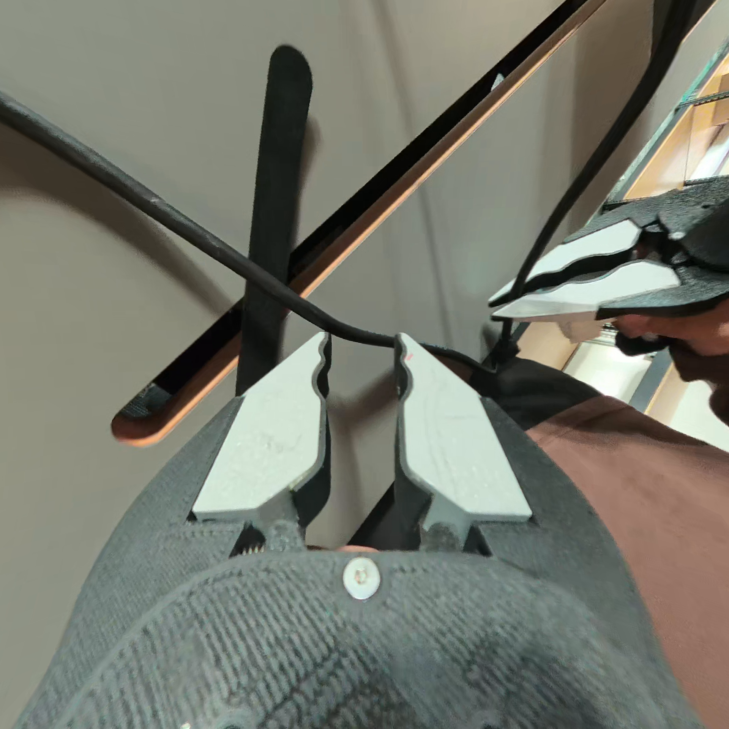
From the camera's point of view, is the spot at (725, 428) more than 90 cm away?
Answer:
yes
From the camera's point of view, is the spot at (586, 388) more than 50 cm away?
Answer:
no
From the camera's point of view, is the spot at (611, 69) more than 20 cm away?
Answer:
yes
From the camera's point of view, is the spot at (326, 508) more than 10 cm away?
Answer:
yes
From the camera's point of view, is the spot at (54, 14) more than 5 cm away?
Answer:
yes
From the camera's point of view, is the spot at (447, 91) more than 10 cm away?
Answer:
yes
